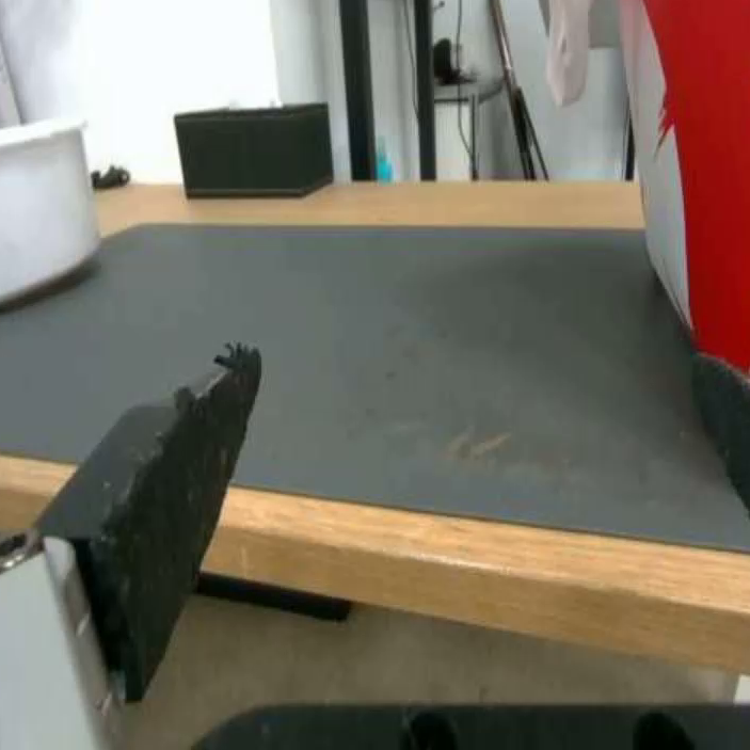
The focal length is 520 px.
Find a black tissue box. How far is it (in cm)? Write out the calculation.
Position in the image: (240, 154)
Edge pixels: (180, 158), (329, 148)
Apparent size = √((329 − 180)² + (158 − 148)²) = 149 px
Actual size ≈ 22.5 cm
Depth = focal length × actual size ÷ apparent size = 520 × 22.5 ÷ 149 = 78.5 cm
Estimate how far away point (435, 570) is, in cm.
21.6
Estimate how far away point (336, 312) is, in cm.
40.7
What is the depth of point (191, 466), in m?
0.09
